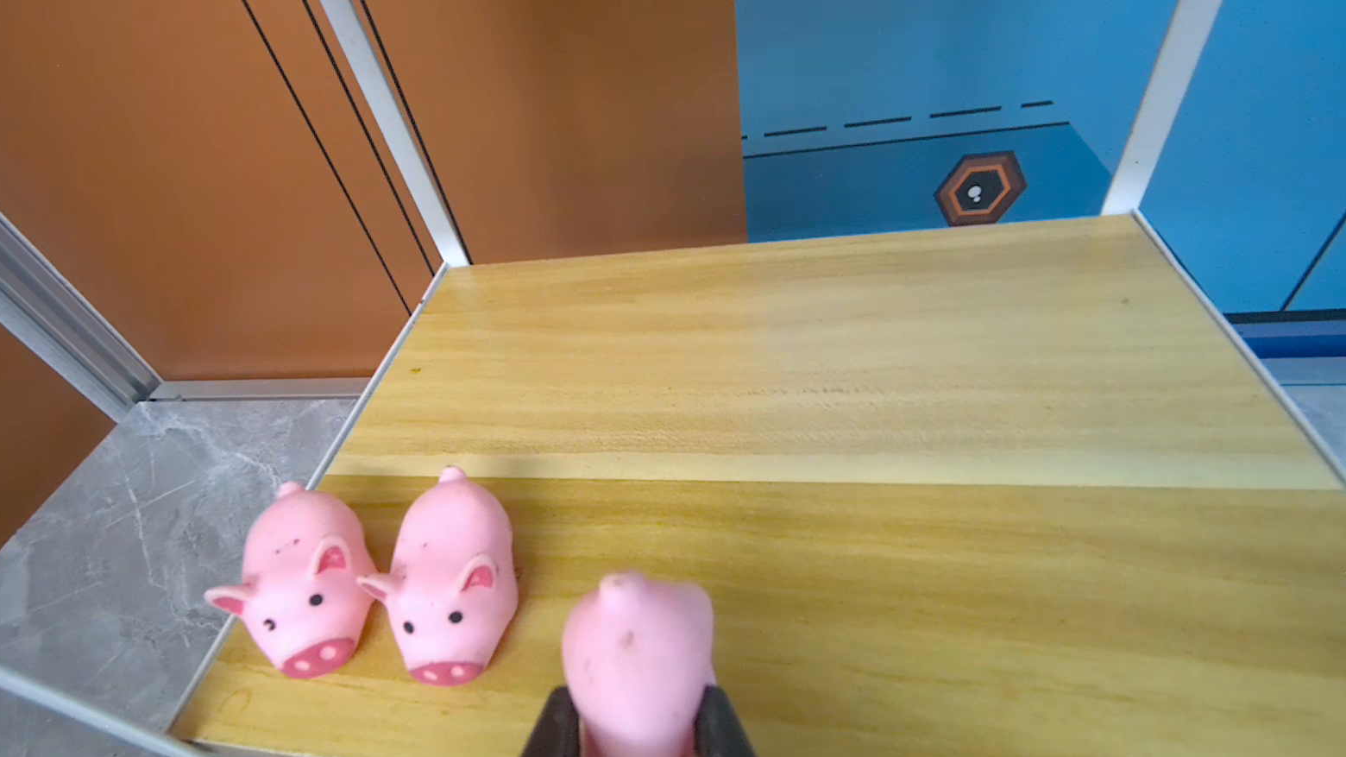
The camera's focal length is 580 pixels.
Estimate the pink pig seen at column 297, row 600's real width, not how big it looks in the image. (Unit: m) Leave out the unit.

0.039

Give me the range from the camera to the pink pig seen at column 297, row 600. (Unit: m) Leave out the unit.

0.144

